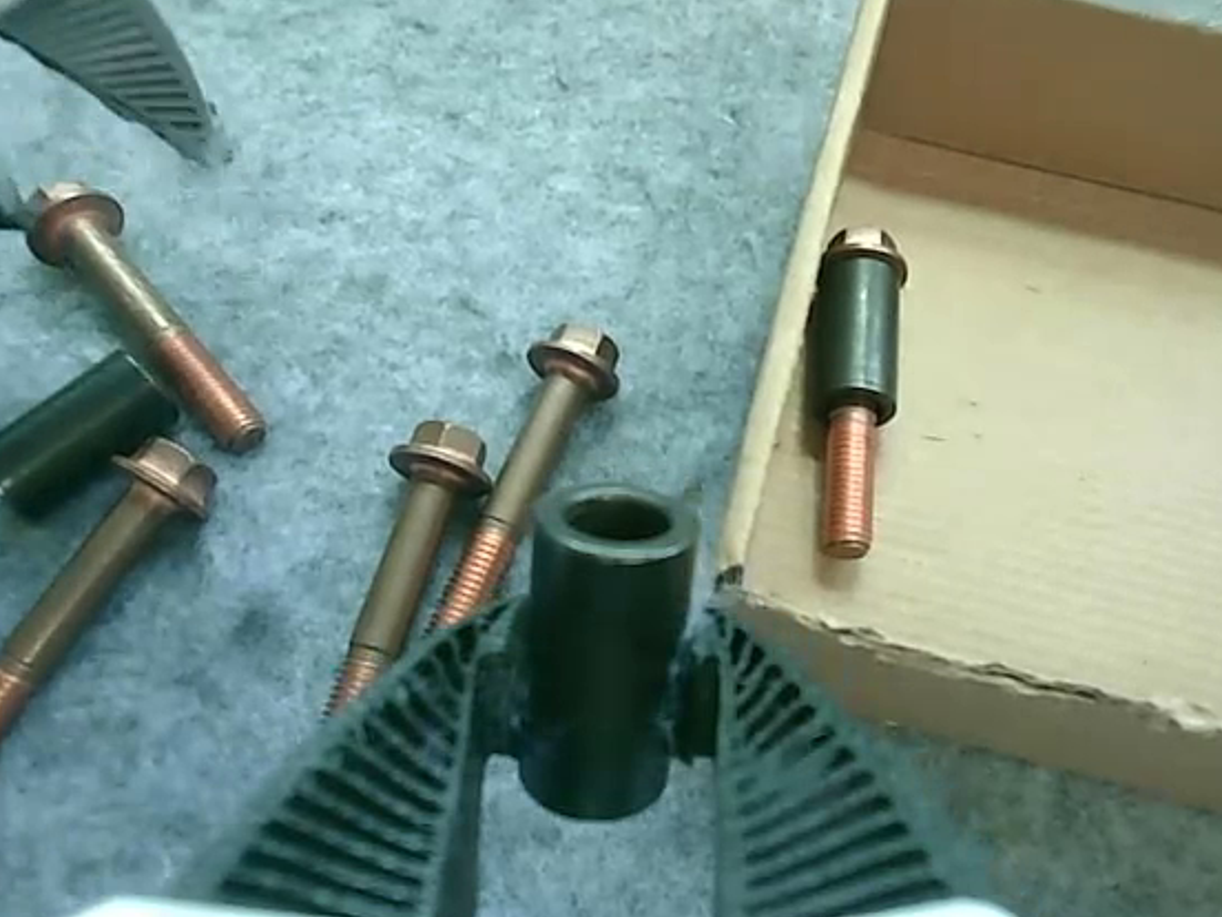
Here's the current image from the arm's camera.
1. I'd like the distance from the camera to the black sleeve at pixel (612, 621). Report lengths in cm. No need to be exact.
The depth is 11 centimeters.
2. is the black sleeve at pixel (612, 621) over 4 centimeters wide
No
